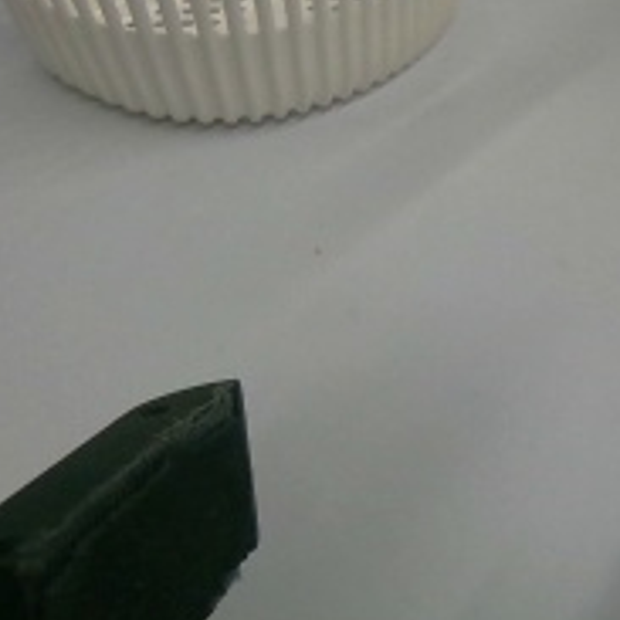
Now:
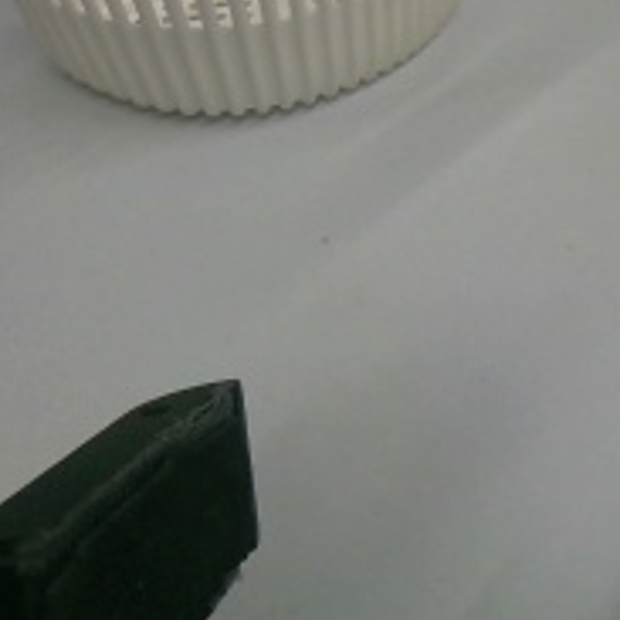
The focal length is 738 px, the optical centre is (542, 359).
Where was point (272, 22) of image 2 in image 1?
[268, 30]
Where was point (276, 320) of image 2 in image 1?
[268, 331]
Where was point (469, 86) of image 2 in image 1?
[463, 98]
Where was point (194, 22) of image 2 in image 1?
[188, 27]
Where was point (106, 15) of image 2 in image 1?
[99, 17]
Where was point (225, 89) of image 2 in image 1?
[217, 97]
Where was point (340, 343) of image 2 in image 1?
[333, 356]
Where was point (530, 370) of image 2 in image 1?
[523, 386]
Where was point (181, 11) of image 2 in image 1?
[174, 16]
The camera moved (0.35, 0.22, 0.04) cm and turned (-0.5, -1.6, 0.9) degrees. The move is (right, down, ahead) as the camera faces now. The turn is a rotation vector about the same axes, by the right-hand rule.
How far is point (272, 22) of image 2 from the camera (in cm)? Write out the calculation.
Match in image 1: (268, 30)
Lens distortion: small
Without the rotation = (268, 30) rotated by (0.5, 1.6, -0.9) degrees = (285, 30)
Shift in x = 285 - 272 = 13 px
Pixels from centre = 285 - 542 = -257 px
Depth = (focal length * move right - pixels from centre * move ahead) / shift = (738 * 0.35 - (-257) * 0.04) / 13 = (258.3 - (-10.28)) / 13 = 268.58 / 13 = 20.7 cm
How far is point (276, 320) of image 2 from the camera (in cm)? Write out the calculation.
Match in image 1: (268, 331)
Lens distortion: small
Without the rotation = (268, 331) rotated by (0.5, 1.6, -0.9) degrees = (291, 329)
Shift in x = 291 - 276 = 15 px
Pixels from centre = 291 - 542 = -251 px
Depth = (focal length * move right - pixels from centre * move ahead) / shift = (738 * 0.35 - (-251) * 0.04) / 15 = (258.3 - (-10.04)) / 15 = 268.34 / 15 = 17.9 cm
